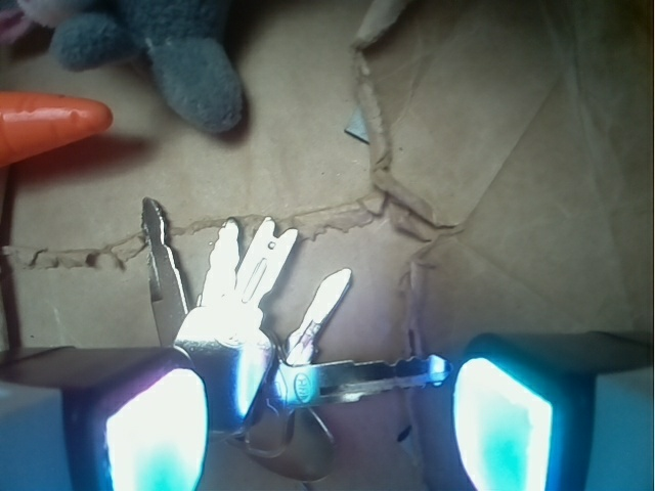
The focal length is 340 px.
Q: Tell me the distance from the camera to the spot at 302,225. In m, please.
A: 0.084 m
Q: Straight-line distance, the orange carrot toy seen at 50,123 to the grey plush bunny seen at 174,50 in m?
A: 0.031 m
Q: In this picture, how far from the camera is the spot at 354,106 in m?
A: 0.085 m
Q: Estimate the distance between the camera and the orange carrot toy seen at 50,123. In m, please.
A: 0.069 m
